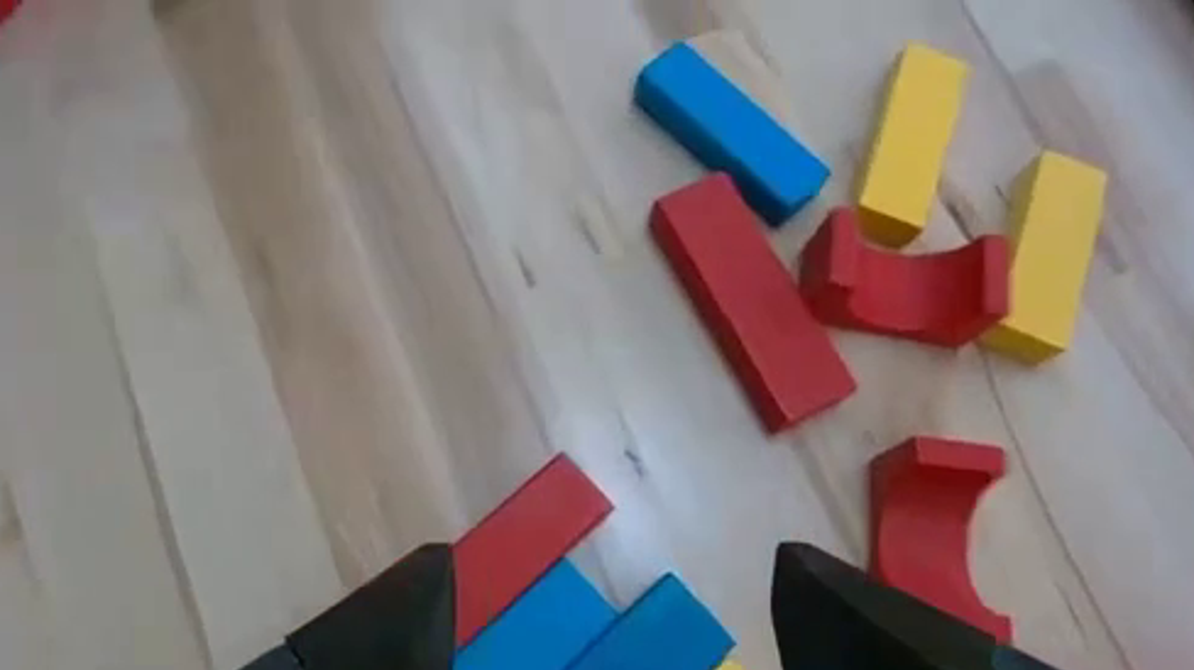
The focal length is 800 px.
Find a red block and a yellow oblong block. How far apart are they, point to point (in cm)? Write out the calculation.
Red block: at (774, 341), depth ≈ 26.3 cm
Yellow oblong block: at (904, 167), depth ≈ 28.2 cm
Gap in the image plane ≈ 8.3 cm
Depth gap = 28.2 − 26.3 = 1.9 cm
Straight-line distance = √(gap in the image plane² + depth gap²) = √(8.3² + 1.9²) = 8.5 cm
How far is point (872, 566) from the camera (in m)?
0.26
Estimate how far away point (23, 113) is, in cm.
28.2
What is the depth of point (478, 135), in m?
0.29
